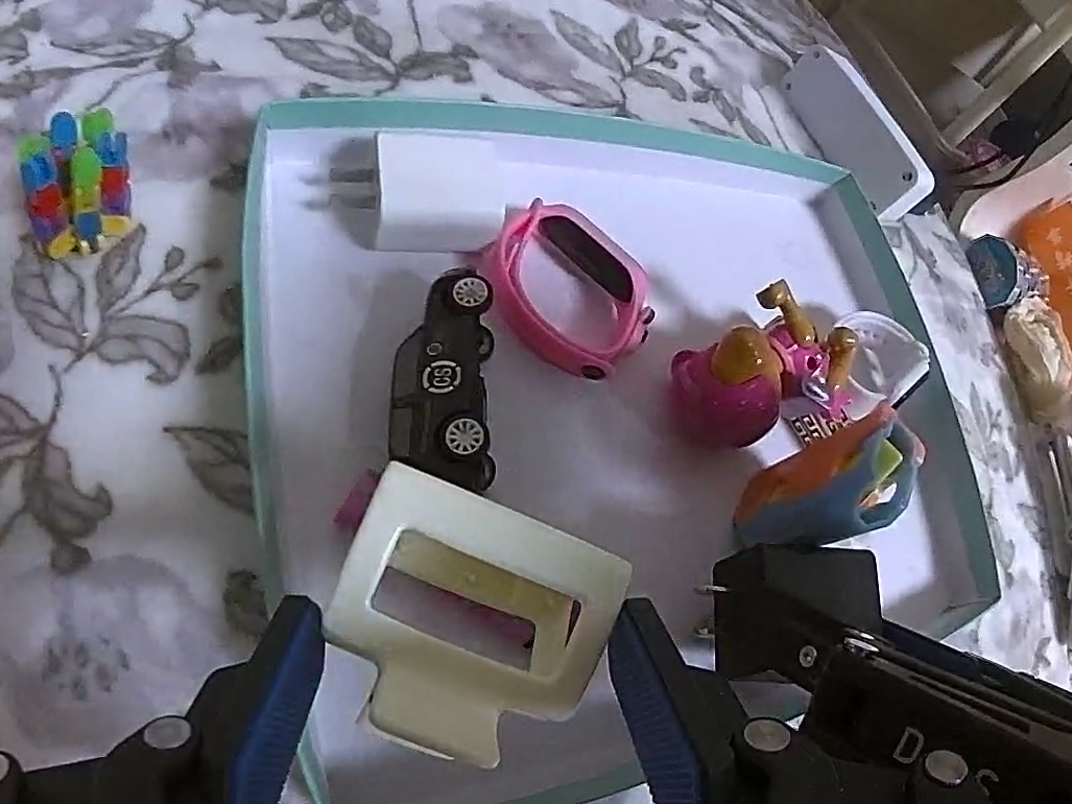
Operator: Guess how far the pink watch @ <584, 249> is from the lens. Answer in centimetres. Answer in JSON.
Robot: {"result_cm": 22.1}
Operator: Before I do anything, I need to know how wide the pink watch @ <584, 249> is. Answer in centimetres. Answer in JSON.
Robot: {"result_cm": 6.0}
